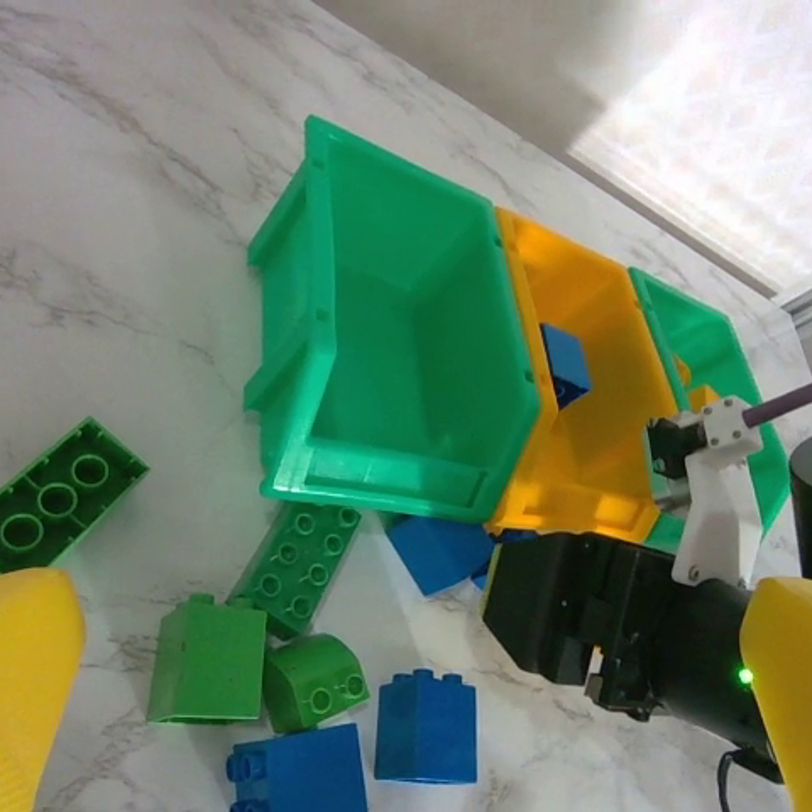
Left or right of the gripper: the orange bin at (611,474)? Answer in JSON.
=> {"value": "right"}
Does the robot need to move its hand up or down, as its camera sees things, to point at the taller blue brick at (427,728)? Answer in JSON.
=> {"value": "down"}
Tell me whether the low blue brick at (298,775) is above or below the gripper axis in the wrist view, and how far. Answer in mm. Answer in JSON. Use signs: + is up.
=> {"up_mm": -159}
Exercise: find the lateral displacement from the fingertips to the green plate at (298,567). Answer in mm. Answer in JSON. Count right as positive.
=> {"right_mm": -49}
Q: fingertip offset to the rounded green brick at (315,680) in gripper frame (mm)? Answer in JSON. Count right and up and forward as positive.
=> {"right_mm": -38, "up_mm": -148, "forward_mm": 101}
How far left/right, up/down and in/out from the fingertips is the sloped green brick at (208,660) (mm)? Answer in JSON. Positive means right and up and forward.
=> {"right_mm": -72, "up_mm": -122, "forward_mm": 89}
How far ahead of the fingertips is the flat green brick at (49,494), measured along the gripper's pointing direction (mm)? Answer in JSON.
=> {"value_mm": 122}
